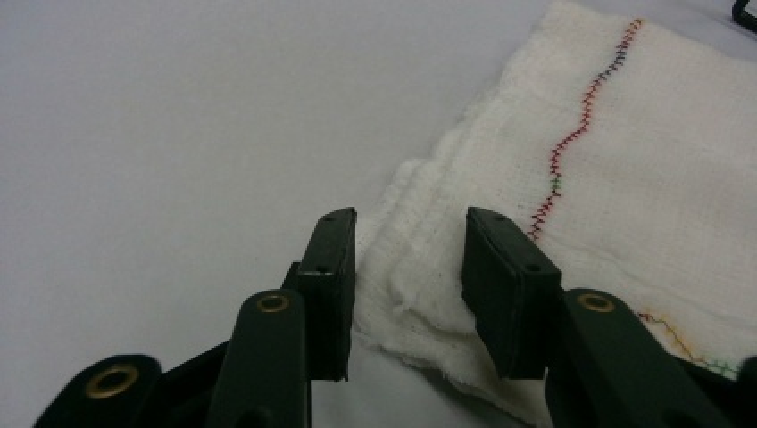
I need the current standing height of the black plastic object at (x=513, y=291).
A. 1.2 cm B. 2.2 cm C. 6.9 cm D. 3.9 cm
D. 3.9 cm
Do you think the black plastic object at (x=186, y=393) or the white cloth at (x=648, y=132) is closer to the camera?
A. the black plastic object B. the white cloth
A. the black plastic object
